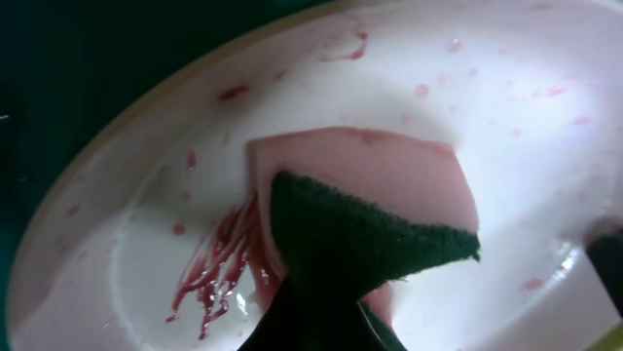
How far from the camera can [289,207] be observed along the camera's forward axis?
83mm

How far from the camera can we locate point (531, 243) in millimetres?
116

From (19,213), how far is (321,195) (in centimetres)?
6.9

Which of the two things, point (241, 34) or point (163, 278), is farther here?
point (163, 278)

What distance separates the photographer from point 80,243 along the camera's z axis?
8.0 centimetres

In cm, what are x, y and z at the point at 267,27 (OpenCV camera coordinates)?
(-0.9, -2.9, 6.1)

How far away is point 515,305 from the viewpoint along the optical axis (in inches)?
5.26

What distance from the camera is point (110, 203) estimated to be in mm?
78

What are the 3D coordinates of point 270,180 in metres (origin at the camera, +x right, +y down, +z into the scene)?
(-0.011, 0.001, 0.083)

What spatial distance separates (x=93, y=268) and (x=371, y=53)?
92mm

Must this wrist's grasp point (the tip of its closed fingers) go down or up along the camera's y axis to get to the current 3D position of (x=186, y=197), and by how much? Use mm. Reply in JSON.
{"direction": "up", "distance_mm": 28}

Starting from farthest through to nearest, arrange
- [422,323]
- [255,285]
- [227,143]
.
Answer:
[422,323], [255,285], [227,143]

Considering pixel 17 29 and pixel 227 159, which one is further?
pixel 227 159

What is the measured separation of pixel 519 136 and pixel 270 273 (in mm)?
87

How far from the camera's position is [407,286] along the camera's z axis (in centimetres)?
11.7

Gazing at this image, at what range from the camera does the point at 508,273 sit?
0.122 metres

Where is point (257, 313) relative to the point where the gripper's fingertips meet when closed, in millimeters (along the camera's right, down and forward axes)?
(-17, 12, 10)

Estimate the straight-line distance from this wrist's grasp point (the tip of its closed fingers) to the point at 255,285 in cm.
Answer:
1.7

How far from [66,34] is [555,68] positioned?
115 mm

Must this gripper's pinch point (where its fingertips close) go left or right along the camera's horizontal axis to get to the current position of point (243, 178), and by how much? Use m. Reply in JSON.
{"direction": "left", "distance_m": 0.017}

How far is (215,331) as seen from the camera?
0.355ft

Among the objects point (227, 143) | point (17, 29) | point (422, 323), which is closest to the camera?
point (17, 29)

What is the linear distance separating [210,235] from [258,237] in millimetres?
14

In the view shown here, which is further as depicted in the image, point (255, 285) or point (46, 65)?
point (255, 285)

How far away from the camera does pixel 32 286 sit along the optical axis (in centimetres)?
7.9

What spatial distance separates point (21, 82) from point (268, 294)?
81mm

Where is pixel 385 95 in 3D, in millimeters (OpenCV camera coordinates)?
(19, -21, 80)
